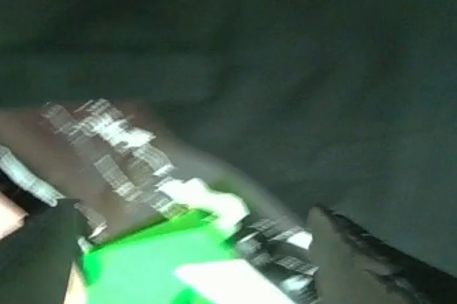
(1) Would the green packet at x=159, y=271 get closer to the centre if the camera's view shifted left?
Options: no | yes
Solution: yes
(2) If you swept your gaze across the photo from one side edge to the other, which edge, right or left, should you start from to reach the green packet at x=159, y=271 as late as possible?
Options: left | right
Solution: right
